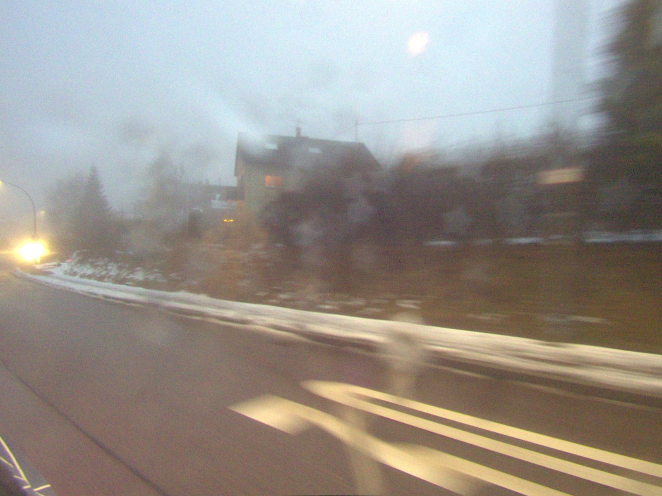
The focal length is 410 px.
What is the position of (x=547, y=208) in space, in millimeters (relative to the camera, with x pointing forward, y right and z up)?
(7585, 4011, 714)

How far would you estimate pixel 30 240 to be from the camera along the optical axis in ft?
128

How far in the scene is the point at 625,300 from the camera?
240 inches

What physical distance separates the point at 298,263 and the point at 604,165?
291 inches

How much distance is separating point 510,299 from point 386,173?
4056 millimetres

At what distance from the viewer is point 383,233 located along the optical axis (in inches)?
414

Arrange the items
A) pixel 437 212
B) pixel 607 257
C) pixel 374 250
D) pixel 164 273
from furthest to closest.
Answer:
1. pixel 164 273
2. pixel 374 250
3. pixel 437 212
4. pixel 607 257

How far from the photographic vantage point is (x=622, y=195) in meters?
6.69

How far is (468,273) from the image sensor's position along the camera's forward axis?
319 inches

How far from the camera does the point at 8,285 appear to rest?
20.7 meters

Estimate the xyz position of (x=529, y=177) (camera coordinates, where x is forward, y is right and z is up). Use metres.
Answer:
(7.59, 3.67, 1.26)

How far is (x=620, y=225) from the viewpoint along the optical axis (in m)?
7.03

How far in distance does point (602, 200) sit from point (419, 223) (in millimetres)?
3661

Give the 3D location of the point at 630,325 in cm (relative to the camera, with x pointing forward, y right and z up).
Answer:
(572, 419, -106)

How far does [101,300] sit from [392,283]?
9.97 m

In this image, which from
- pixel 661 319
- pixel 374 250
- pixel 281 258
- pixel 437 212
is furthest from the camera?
pixel 281 258

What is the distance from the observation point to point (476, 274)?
7.93 metres

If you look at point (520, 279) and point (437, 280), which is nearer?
point (520, 279)

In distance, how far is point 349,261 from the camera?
409 inches

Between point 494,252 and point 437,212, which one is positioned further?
point 437,212

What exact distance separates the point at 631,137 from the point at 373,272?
17.7 feet

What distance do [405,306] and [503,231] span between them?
2451 mm

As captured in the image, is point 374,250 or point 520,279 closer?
point 520,279
